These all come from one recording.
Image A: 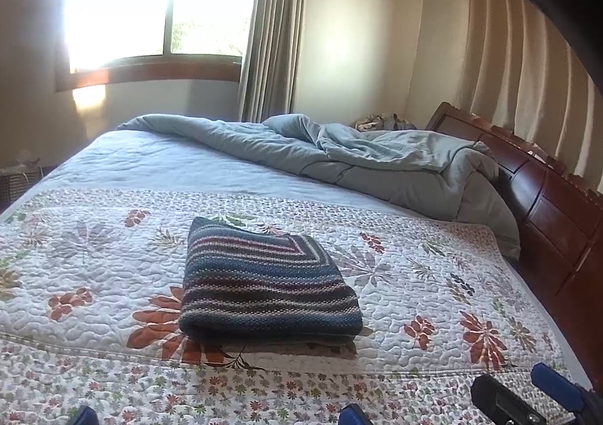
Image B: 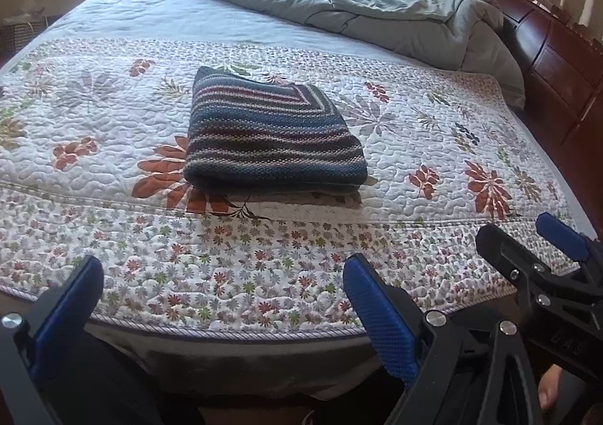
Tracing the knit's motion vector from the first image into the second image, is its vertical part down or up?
up

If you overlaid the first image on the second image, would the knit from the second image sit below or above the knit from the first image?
above

